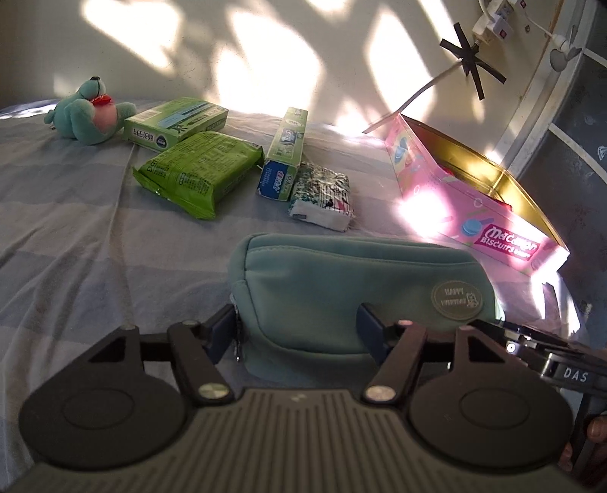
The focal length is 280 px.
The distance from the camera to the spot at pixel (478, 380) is 6 cm.
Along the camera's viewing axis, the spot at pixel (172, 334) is 9 cm out.
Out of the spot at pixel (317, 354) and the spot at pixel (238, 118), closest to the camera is the spot at pixel (317, 354).
